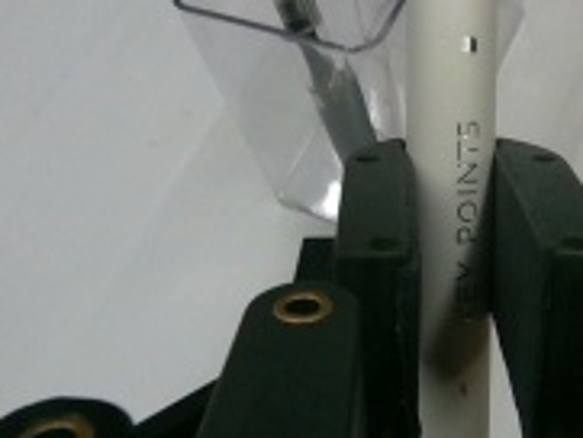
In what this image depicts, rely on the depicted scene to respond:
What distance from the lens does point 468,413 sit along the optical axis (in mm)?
102

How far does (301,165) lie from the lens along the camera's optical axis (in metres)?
0.237

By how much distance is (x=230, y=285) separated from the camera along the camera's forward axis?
0.264m

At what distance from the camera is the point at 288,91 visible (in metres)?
0.198

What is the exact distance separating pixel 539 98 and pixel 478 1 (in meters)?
0.197

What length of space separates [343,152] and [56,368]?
13.5cm

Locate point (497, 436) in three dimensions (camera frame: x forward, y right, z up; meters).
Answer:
(0.211, 0.065, -0.069)

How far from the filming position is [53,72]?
0.348 metres

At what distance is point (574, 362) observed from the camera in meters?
0.077

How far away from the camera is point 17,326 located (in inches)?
10.98

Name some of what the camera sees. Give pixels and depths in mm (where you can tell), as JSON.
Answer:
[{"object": "white pen", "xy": [455, 56], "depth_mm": 91}, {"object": "clear divided holder", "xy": [265, 14]}]

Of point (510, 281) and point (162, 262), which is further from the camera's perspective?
point (162, 262)

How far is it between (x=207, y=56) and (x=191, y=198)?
9.5cm

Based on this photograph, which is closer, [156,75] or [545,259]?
[545,259]

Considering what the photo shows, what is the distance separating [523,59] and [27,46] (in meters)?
0.237

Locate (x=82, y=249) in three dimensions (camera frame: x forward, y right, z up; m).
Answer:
(0.290, -0.081, -0.012)

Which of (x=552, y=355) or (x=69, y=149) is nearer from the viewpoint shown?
(x=552, y=355)

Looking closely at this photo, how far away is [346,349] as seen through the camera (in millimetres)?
67
